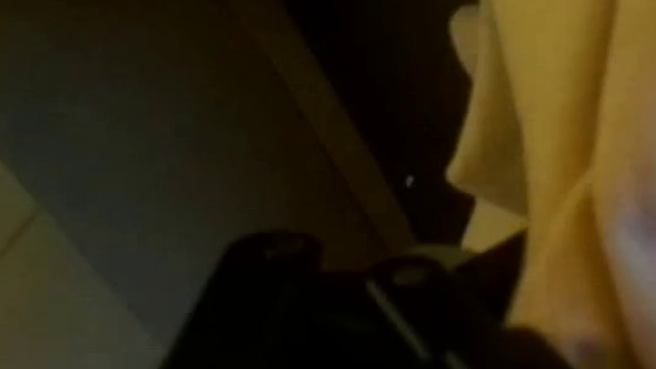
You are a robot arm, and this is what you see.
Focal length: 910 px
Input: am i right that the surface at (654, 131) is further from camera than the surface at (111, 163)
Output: no
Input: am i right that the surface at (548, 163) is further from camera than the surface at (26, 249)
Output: no
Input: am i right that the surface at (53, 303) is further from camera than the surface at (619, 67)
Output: yes
